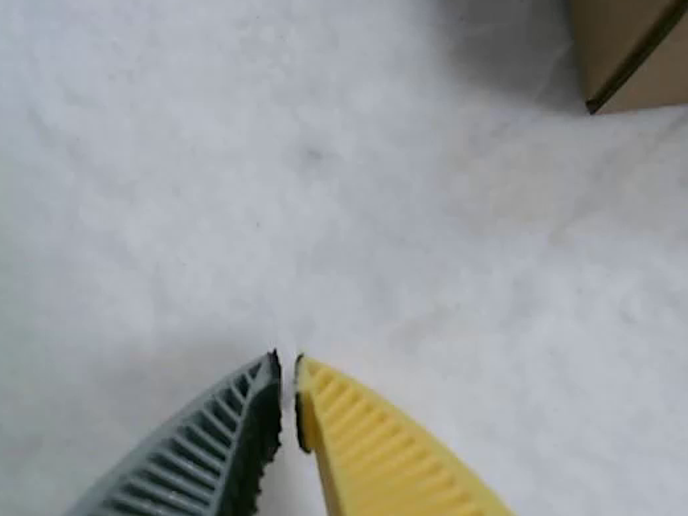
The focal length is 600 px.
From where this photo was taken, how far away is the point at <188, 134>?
about 19.4 cm

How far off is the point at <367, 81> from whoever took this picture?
about 19.5 cm

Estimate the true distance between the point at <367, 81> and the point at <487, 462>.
about 12.3 cm

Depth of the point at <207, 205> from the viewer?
about 19.2 cm

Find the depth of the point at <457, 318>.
about 18.7 cm

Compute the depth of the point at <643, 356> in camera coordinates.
about 18.5 cm

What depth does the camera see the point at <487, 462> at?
about 18.3 cm

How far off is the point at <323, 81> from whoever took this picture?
about 19.5 cm

